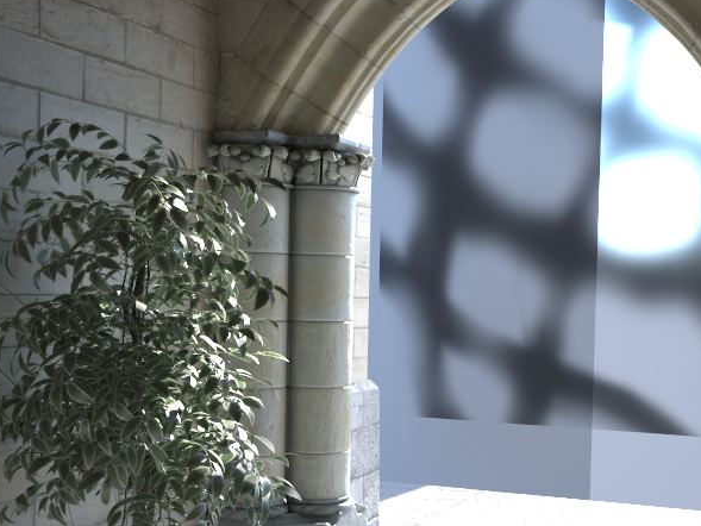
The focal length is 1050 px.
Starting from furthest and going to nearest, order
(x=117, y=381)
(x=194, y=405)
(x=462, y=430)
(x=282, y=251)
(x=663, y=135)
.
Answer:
(x=462, y=430), (x=663, y=135), (x=282, y=251), (x=194, y=405), (x=117, y=381)

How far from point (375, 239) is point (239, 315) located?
7.61 metres

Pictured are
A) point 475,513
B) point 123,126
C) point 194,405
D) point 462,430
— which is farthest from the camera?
point 462,430

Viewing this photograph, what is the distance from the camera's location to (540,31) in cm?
512

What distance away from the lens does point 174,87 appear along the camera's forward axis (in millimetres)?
3453

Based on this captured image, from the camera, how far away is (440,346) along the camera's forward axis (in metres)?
5.28

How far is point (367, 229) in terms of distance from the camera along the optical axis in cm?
482

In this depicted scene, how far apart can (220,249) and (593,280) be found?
2591 millimetres

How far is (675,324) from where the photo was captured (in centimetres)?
480

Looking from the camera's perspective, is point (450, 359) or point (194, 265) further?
point (450, 359)

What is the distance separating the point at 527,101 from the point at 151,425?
130 inches

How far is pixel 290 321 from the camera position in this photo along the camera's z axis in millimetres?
3691

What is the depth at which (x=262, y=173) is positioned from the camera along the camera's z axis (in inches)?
141

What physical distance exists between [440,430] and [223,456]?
7450mm

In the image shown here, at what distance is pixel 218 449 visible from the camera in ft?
8.22

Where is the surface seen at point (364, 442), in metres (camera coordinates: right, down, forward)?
(0.06, 0.81, 4.74)

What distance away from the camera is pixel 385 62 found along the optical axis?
367 cm

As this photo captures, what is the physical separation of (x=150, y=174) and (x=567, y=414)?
9.49ft

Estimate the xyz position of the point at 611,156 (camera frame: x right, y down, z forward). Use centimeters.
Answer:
(123, -50, 495)

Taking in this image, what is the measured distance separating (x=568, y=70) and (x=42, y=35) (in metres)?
2.86

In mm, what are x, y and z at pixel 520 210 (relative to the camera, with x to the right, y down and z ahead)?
(832, -258, 5134)

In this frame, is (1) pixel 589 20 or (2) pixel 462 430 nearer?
(1) pixel 589 20

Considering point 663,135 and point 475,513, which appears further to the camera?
point 475,513
